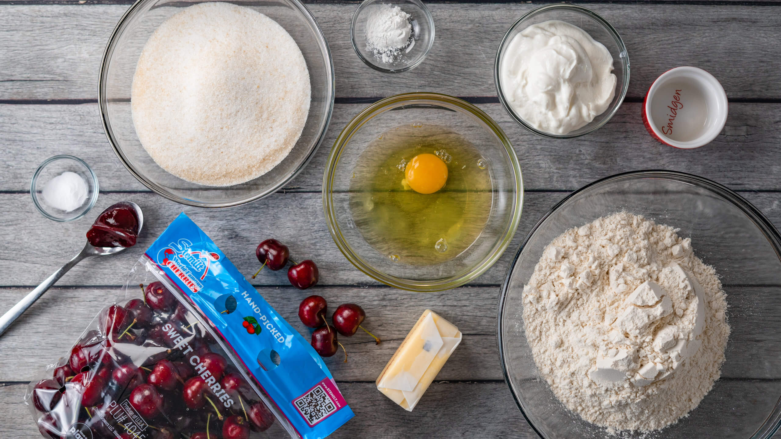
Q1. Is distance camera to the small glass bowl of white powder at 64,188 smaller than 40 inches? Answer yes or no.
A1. yes

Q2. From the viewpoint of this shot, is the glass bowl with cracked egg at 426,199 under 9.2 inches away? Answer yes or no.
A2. no

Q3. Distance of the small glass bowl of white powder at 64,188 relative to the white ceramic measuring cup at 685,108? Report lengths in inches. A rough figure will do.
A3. approximately 21 inches

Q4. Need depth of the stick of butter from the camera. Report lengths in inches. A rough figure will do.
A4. approximately 15 inches

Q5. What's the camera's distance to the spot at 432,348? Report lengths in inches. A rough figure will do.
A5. approximately 15 inches

